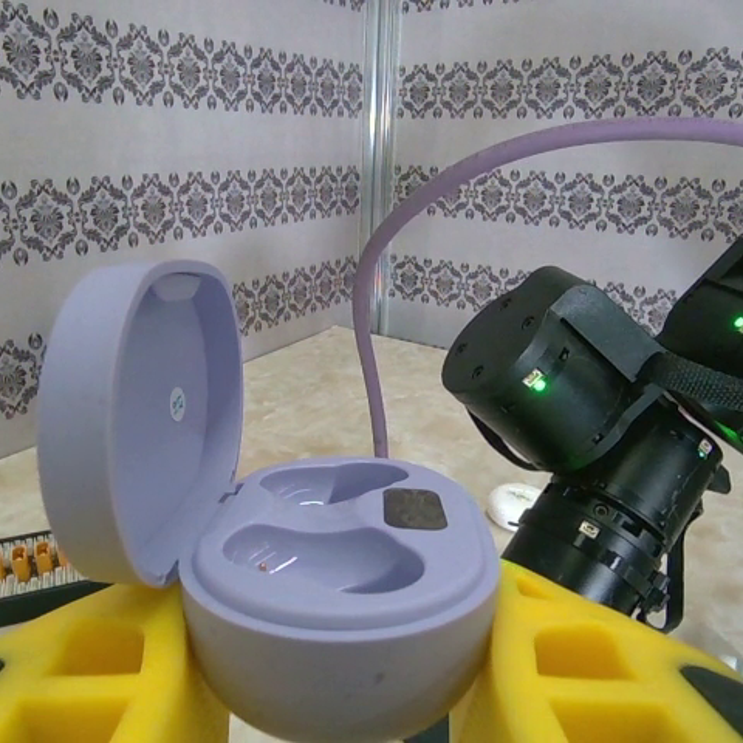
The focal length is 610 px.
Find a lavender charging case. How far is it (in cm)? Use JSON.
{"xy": [338, 576], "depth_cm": 8.3}
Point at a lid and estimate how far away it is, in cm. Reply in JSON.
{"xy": [143, 378], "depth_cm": 8.6}
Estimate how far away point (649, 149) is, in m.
0.711
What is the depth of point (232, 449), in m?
0.112
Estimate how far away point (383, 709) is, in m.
0.071
